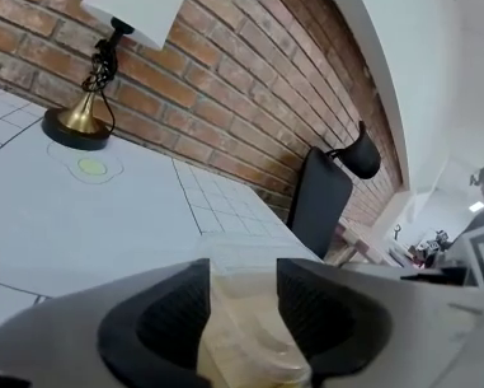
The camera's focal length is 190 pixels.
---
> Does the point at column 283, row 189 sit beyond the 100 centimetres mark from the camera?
No
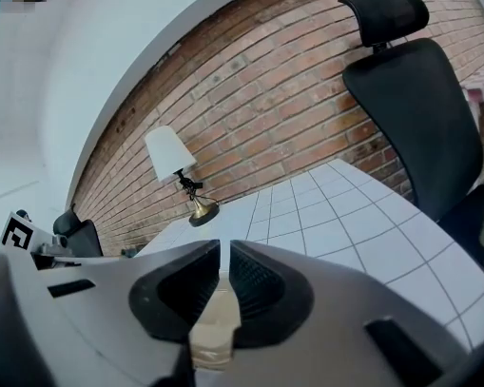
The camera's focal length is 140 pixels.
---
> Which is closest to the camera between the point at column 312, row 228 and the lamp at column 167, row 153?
The point at column 312, row 228
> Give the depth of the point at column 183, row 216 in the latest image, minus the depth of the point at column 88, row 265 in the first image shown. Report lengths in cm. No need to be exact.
59 centimetres
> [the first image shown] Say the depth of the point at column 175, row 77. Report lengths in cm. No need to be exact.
39 centimetres
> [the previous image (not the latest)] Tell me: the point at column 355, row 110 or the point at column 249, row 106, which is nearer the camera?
The point at column 249, row 106
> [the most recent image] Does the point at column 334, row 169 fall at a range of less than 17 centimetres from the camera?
No
